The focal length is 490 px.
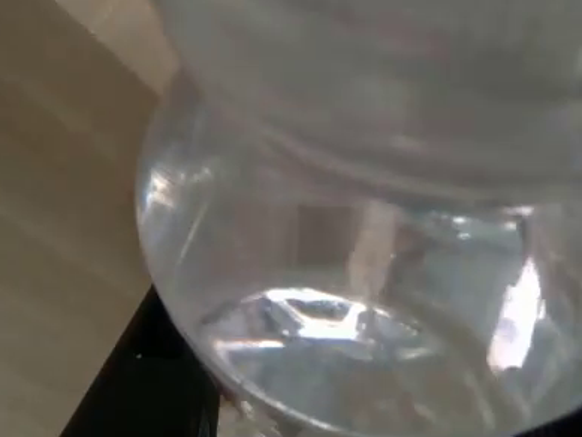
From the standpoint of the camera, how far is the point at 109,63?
20.04 inches

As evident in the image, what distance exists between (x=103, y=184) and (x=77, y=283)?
0.102 metres

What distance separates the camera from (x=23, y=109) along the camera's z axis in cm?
42.2

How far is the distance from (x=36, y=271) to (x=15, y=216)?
4.6 cm

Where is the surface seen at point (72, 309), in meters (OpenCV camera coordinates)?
(-0.172, 0.072, 0.387)

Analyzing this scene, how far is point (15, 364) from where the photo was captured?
1.112ft

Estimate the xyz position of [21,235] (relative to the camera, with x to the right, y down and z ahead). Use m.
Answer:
(-0.206, 0.013, 0.378)

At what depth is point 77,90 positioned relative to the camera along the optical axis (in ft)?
1.550

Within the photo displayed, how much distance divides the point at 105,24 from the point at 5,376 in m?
0.328

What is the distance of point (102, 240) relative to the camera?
43.3 cm

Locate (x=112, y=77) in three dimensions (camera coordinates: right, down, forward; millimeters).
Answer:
(-184, -147, 515)

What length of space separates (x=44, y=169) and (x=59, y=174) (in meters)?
0.013

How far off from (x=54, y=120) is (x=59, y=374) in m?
0.222

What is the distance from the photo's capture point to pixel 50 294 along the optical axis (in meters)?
0.378

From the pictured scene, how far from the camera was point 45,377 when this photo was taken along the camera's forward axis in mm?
351

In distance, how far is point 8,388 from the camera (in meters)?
0.330

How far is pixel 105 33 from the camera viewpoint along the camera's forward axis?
19.09 inches

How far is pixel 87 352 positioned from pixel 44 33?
302mm
